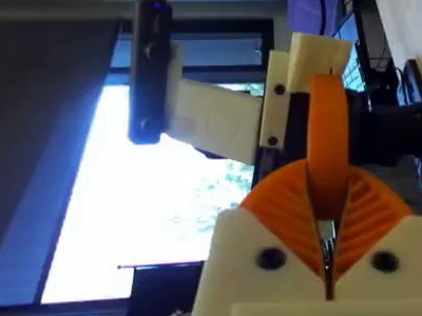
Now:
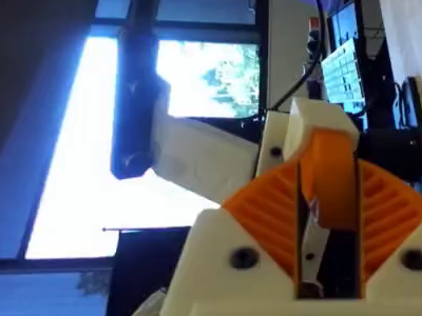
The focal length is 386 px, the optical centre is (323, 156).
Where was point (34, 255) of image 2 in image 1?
[50, 299]
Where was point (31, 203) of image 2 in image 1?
[47, 247]
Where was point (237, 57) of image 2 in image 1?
hidden
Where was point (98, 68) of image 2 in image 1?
[114, 114]
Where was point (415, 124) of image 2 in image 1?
[418, 100]
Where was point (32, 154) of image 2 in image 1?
[49, 199]
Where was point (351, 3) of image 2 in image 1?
[351, 15]
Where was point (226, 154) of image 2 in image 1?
[237, 107]
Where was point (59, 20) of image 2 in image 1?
[77, 71]
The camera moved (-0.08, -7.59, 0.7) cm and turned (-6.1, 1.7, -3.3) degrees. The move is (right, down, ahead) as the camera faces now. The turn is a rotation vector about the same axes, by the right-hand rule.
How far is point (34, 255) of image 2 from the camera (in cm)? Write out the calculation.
Same point in image 1: (50, 299)
Lens distortion: small
Without the rotation = (50, 299) rotated by (6.1, -1.7, 3.3) degrees = (35, 241)
Disparity in y = 241 - 255 = -14 px
Pixels from centre = 241 - 156 = 85 px
Depth = (focal length * move down - pixels from centre * move ahead) / disparity = (386 * (-7.59) - 85 * 0.7) / (-14) = (-2929.74 - 59.5) / (-14) = -2989.24 / (-14) = 213.5 cm
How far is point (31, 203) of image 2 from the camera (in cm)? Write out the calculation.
Same point in image 1: (47, 247)
Lens distortion: small
Without the rotation = (47, 247) rotated by (6.1, -1.7, 3.3) degrees = (31, 190)
Disparity in y = 190 - 203 = -13 px
Pixels from centre = 190 - 156 = 34 px
Depth = (focal length * move down - pixels from centre * move ahead) / disparity = (386 * (-7.59) - 34 * 0.7) / (-13) = (-2929.74 - 23.8) / (-13) = -2953.54 / (-13) = 227.2 cm
